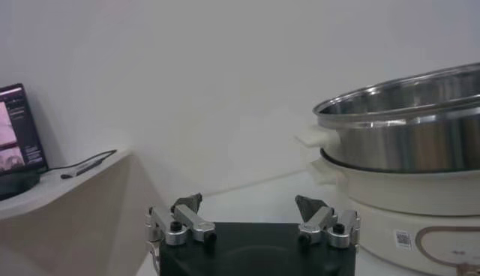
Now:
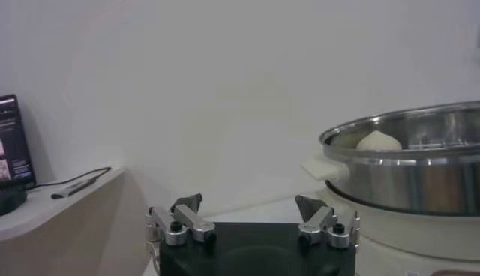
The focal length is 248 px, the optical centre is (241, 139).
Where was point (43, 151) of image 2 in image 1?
[53, 137]
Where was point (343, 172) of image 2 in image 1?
[334, 137]
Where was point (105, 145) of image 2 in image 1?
[110, 129]
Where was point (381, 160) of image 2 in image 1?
[372, 124]
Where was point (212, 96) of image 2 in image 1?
[212, 75]
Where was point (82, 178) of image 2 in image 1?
[90, 160]
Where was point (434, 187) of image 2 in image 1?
[423, 145]
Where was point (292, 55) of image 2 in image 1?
[291, 29]
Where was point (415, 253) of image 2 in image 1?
[407, 213]
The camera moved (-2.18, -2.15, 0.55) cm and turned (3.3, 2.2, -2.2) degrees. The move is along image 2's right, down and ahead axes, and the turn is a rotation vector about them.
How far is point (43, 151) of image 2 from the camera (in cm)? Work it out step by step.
In image 1: (53, 137)
Lens distortion: small
Corrected for the turn = (53, 137) rotated by (-3.3, -2.2, 2.2) degrees = (37, 144)
Parallax in y = 144 − 151 = -7 px, too small to triangulate
Depth ≈ 71.5 cm
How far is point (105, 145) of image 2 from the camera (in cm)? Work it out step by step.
In image 1: (110, 129)
Lens distortion: small
Corrected for the turn = (110, 129) rotated by (-3.3, -2.2, 2.2) degrees = (98, 138)
Parallax in x = 98 − 105 = -7 px, too small to triangulate
Depth ≈ 71.3 cm
